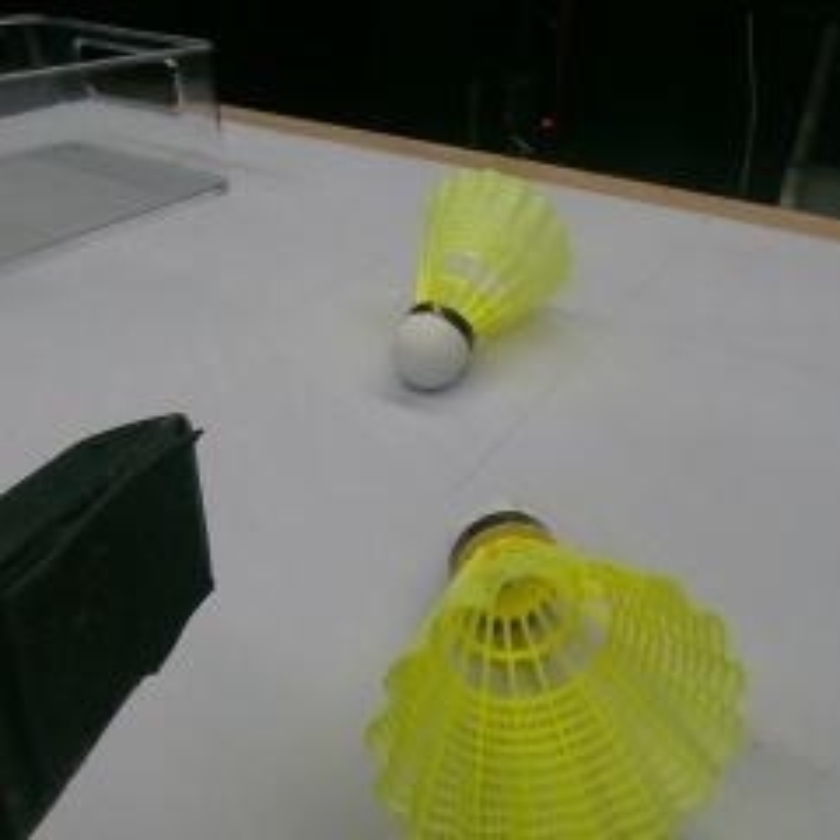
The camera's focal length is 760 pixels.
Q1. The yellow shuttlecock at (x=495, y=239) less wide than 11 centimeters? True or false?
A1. True.

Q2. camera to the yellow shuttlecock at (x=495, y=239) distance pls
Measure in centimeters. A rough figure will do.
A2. 28 centimeters, roughly.

